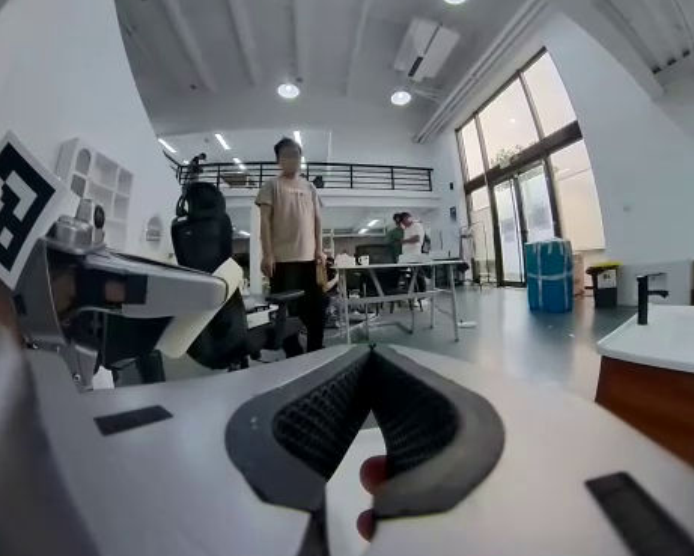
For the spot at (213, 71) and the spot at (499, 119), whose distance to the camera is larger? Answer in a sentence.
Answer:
Of the two, the spot at (213, 71) and the spot at (499, 119), the farther is the spot at (213, 71).
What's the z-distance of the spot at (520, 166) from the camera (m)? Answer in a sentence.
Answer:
The spot at (520, 166) sits 3.31 m from the camera.
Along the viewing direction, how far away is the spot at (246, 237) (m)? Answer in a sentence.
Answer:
From the viewpoint of this photo, the spot at (246, 237) is 7.35 m away.
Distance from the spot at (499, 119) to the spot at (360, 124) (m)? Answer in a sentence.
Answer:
As the crow flies, the spot at (360, 124) to the spot at (499, 119) is 4.06 m.
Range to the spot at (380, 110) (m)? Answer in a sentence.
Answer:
The distance between the camera and the spot at (380, 110) comes out to 5.88 m.
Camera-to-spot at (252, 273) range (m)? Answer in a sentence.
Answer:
The spot at (252, 273) has a depth from the camera of 6.15 m.
